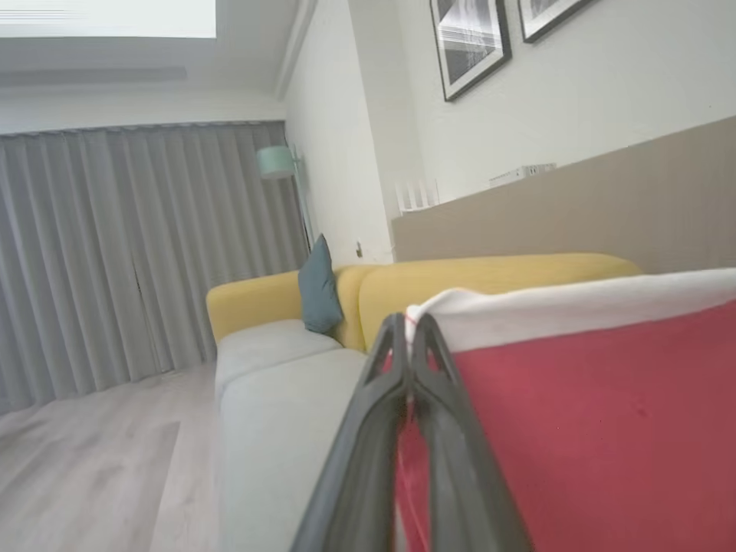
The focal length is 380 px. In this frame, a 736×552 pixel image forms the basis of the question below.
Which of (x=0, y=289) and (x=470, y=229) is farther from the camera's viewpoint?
(x=0, y=289)

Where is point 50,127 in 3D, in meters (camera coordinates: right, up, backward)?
(-2.478, 1.160, -3.118)

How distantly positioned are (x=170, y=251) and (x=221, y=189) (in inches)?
27.96

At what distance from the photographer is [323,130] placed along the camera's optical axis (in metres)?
2.713

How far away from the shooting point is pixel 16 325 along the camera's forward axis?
303.9 centimetres

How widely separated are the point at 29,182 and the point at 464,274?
365.8 cm

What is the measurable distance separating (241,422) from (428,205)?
4.716 feet

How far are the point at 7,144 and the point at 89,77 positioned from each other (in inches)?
32.57

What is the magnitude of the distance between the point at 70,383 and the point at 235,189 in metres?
2.104

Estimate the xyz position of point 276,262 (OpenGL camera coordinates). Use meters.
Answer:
(-0.881, 0.127, -3.767)

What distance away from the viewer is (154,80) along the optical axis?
10.713 ft

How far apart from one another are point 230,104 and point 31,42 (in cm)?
141.1

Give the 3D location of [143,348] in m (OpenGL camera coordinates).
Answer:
(-1.908, -0.624, -3.343)

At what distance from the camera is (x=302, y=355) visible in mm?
1628

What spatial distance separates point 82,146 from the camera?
3244 millimetres

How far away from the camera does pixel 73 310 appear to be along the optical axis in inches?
124.71

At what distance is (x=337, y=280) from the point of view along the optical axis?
6.419ft

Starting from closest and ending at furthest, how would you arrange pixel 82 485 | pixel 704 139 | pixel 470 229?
pixel 704 139 < pixel 470 229 < pixel 82 485

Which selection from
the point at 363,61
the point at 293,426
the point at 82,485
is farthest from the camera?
the point at 363,61

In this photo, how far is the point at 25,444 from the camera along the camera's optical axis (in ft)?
7.261

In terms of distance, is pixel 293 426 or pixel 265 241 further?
pixel 265 241

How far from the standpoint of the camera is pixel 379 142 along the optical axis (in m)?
1.973

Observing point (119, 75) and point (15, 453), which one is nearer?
point (15, 453)
